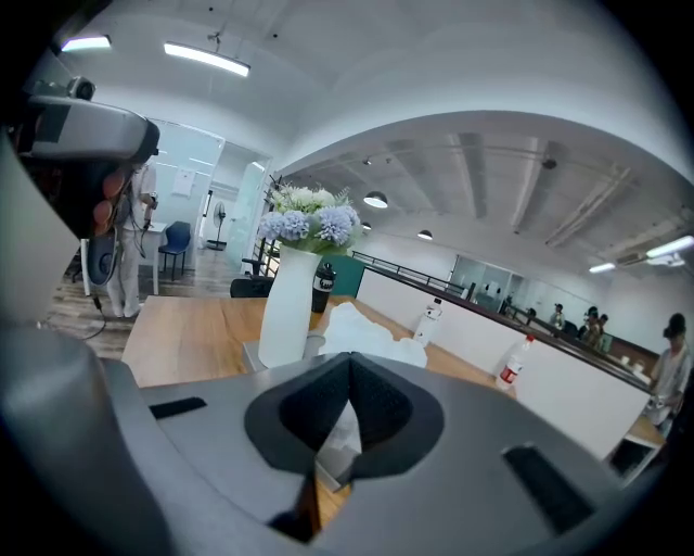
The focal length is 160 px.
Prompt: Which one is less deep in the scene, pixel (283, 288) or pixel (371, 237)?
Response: pixel (283, 288)

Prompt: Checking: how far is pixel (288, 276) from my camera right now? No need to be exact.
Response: 26 cm

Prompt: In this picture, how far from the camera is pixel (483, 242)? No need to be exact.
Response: 436 cm

